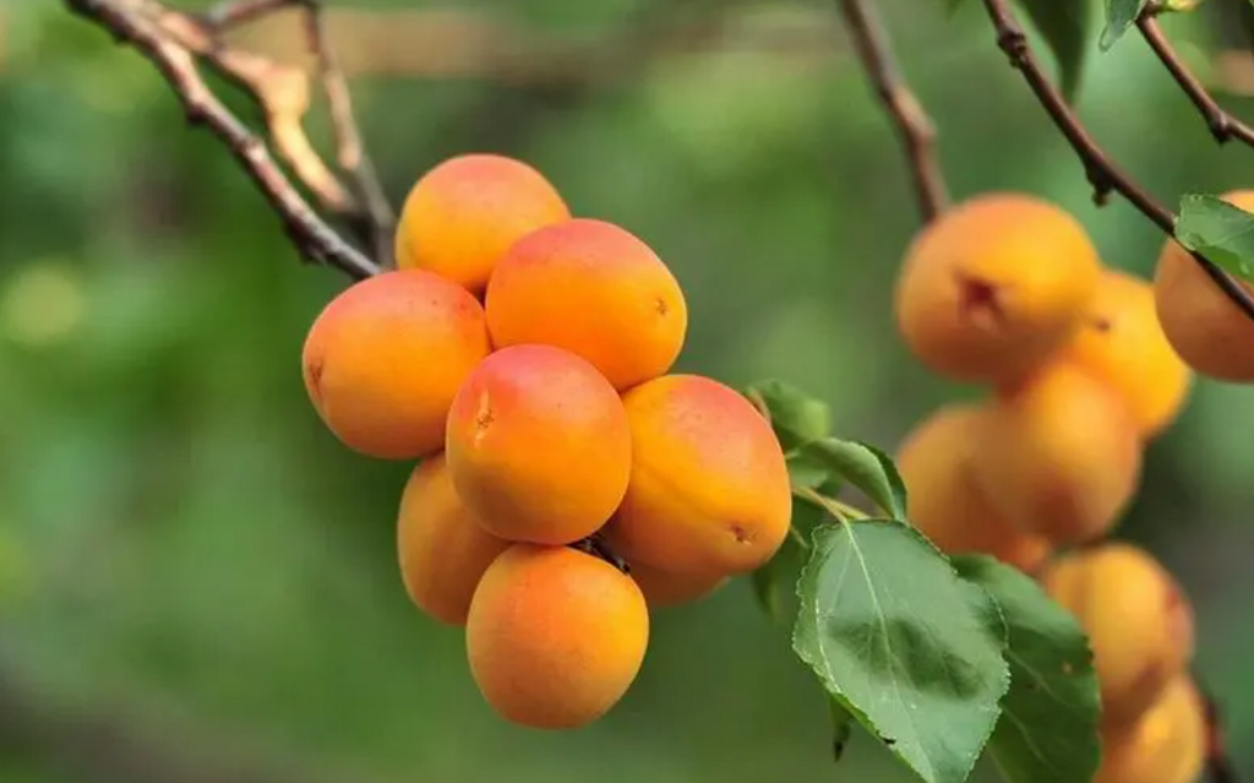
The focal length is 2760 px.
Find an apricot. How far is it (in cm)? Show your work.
Position in the image: (590, 299)
Opposite edges: (499, 266), (683, 331)
Apparent span = √((683 - 499)² + (331 - 266)²) = 195 px
Actual span ≈ 4.3 cm
Depth = focal length · actual span / apparent span = 2760 · 4.3 / 195 = 60.9 cm
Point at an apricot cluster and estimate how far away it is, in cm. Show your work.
Position in the image: (544, 435)
Opposite edges: (434, 169), (639, 667)
Apparent span = √((639 - 434)² + (667 - 169)²) = 539 px
Actual span ≈ 11.8 cm
Depth = focal length · actual span / apparent span = 2760 · 11.8 / 539 = 60.4 cm
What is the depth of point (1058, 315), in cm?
73.6
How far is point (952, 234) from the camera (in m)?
0.739
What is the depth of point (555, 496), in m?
0.581
